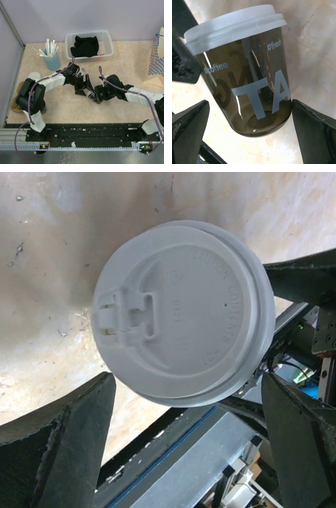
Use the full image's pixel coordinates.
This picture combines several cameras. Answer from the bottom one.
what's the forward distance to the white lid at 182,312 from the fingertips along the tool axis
about 1.5 cm
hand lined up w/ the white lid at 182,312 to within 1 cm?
no
